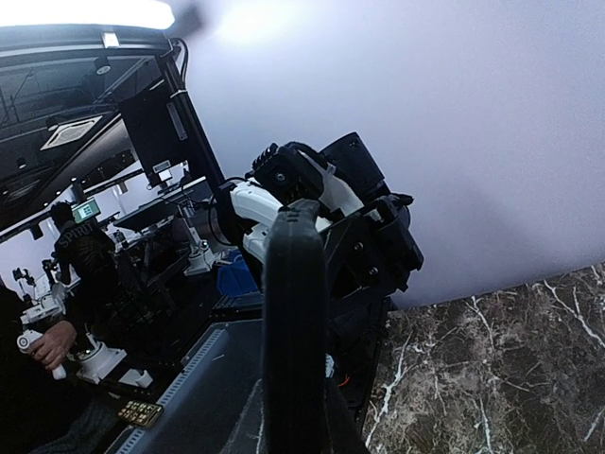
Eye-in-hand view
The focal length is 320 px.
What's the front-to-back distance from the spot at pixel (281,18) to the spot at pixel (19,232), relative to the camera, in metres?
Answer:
1.833 m
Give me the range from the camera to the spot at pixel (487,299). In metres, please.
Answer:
0.563 m
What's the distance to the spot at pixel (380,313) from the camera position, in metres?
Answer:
0.684 m
